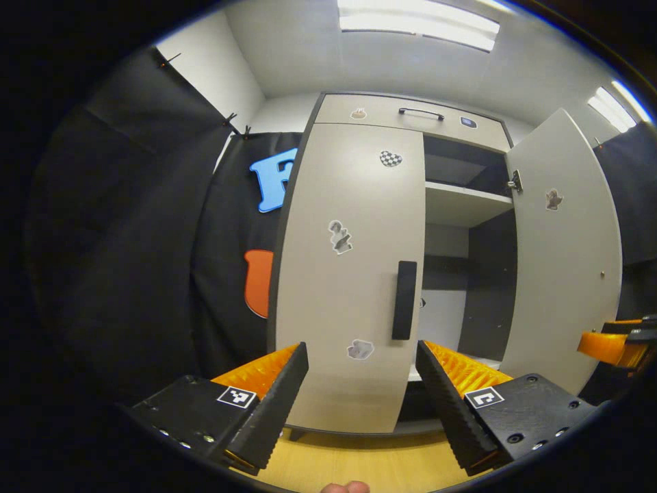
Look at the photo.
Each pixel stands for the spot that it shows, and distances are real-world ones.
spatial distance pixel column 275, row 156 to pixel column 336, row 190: 71.0 centimeters
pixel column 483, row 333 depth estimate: 41.3 centimeters
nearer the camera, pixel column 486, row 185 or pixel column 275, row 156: pixel column 486, row 185
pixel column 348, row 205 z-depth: 35.9 centimeters
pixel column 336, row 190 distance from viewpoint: 36.7 centimeters
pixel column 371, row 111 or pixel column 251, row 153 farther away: pixel column 251, row 153
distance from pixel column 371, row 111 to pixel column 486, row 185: 36.4 centimeters
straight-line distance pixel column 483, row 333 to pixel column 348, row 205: 48.9 centimeters
